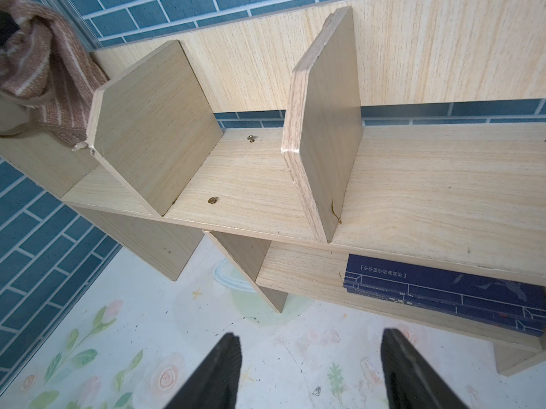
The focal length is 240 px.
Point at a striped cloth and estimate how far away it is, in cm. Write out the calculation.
Location: (41, 70)
Endpoints: (24, 137), (42, 4)
Apparent span = sqrt((42 - 24)^2 + (137 - 4)^2) = 134 px
Physical span ≈ 14.1 cm
Distance = focal length * physical span / apparent span = 240 * 14.1 / 134 = 25.3 cm
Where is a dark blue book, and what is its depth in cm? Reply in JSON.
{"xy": [514, 299], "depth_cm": 23.3}
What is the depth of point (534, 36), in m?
0.17
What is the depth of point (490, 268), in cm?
15.9
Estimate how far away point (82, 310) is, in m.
0.54
